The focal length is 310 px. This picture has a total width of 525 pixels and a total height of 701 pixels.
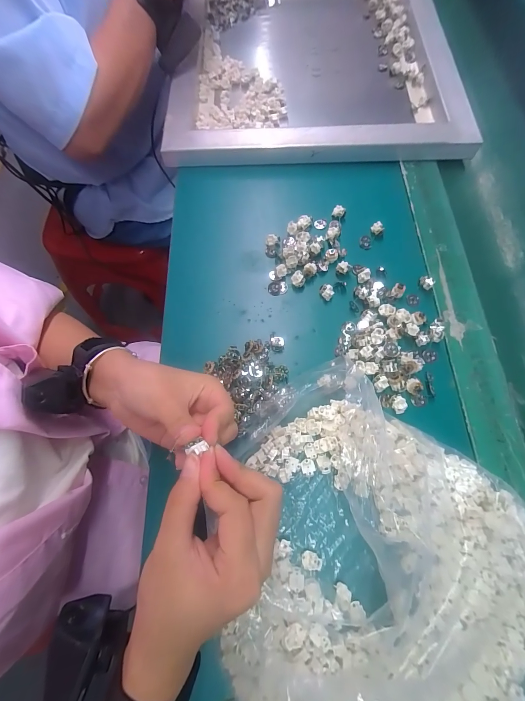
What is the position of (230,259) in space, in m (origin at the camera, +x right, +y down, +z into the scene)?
(-0.039, -0.110, 0.374)

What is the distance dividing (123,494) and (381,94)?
26.66 inches

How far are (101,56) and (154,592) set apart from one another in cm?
54.5

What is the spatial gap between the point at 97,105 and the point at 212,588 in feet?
1.679

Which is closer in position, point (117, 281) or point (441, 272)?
point (441, 272)

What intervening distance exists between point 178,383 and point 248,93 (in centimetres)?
46.9

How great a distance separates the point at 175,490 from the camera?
18.5 centimetres

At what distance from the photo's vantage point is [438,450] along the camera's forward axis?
283mm

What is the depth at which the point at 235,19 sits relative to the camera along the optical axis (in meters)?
0.544

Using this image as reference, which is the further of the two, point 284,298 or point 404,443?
point 284,298

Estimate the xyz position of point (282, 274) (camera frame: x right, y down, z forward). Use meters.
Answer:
(0.023, -0.087, 0.352)

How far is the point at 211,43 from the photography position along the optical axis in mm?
503

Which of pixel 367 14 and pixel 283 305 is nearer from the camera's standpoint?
pixel 283 305

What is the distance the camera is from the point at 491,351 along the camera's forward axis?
0.324m

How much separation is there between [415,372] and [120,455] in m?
0.363

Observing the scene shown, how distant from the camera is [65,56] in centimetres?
34.4

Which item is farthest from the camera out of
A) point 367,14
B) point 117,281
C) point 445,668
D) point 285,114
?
point 117,281

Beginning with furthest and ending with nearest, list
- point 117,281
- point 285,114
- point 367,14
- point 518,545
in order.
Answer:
point 117,281 > point 367,14 > point 285,114 > point 518,545

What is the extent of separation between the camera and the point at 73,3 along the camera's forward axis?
0.358 meters

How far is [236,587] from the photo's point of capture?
0.526 feet

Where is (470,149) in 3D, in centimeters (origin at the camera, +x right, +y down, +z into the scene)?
(27.5, -26.5, 40.6)

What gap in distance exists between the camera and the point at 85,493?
271 mm

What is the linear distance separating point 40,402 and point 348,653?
0.303 meters
